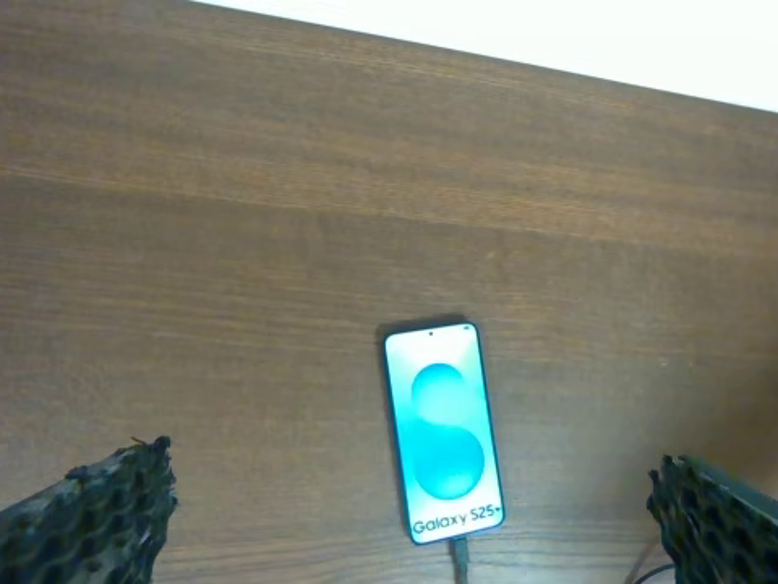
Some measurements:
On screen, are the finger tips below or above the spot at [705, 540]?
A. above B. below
A
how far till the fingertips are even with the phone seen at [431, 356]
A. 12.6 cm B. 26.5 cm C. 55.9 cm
B
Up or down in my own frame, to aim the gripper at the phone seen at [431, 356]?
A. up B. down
B
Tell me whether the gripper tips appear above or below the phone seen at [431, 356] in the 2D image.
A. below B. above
A
